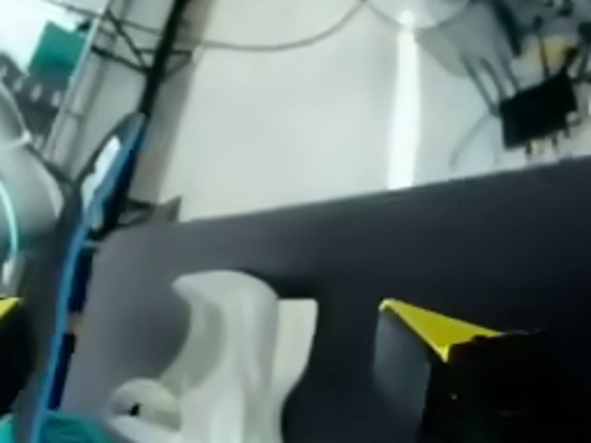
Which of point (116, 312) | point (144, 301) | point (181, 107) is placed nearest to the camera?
point (144, 301)

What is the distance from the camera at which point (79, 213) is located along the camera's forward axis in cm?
29.1

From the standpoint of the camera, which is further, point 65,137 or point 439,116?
point 65,137

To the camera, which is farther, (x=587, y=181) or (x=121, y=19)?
(x=121, y=19)

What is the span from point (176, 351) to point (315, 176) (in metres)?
1.257

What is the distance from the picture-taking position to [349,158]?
1.683 m

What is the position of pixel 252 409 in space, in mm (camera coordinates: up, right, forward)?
(-163, -30, 398)

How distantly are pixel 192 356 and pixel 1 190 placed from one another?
0.316 meters

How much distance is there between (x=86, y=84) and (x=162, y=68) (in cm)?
61.3

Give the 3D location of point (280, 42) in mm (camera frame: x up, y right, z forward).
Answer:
(881, -60, 2308)

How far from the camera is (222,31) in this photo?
2918mm

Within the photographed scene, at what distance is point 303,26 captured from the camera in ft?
7.148

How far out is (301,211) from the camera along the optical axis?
0.521 meters

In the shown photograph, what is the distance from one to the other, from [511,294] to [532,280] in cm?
1.7

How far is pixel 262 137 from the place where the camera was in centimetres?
219.0

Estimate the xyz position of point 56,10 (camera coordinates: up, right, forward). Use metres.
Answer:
(1.470, -1.678, 2.916)

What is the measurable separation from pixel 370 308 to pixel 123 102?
11.187ft

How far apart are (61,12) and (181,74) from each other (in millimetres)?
996

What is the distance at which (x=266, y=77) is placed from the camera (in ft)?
7.605

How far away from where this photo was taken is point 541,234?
305mm

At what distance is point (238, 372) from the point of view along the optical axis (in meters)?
0.395

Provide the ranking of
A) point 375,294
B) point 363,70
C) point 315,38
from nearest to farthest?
point 375,294
point 363,70
point 315,38

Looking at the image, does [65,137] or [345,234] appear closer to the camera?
[345,234]
